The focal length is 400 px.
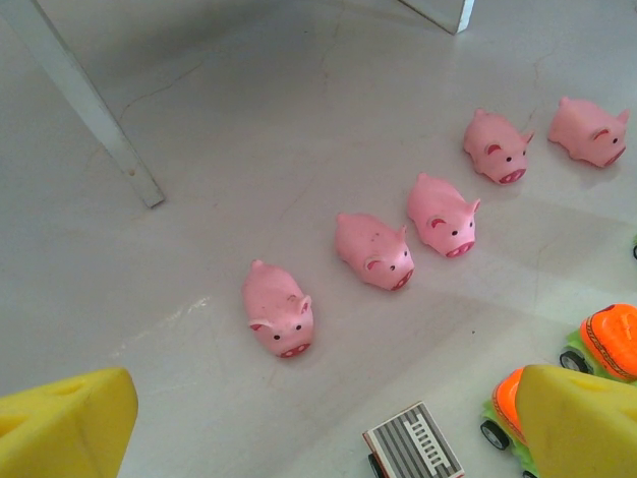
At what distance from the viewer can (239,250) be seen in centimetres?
24.1

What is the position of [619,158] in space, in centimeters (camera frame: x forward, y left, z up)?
(26.0, -19.8, 5.3)

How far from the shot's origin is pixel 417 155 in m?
0.271

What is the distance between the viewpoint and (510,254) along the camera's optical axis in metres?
0.229

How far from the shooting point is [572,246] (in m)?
0.230

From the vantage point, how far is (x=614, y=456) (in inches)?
2.54

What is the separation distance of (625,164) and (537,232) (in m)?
0.085

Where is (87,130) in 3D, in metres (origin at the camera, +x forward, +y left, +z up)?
(0.302, 0.176, 0.083)

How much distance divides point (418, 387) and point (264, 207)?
5.46 inches

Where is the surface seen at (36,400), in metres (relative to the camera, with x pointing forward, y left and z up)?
(0.075, 0.053, -0.030)

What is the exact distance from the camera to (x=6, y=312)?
0.229 meters

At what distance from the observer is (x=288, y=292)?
0.654 ft

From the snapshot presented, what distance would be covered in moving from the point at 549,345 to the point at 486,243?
63mm

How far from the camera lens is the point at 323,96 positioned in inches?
12.06

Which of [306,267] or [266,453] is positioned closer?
[266,453]

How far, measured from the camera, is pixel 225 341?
21.3cm

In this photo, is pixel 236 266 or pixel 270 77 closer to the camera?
pixel 236 266

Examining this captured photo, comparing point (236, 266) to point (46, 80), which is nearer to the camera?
point (236, 266)

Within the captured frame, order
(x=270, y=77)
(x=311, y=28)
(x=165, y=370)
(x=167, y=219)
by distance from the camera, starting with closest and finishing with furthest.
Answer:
(x=165, y=370)
(x=167, y=219)
(x=270, y=77)
(x=311, y=28)

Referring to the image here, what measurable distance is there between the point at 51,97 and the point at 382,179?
0.916 feet

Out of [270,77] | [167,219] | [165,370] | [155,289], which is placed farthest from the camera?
[270,77]

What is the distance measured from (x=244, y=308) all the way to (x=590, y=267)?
195 mm

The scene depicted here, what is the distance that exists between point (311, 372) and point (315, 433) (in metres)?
0.028
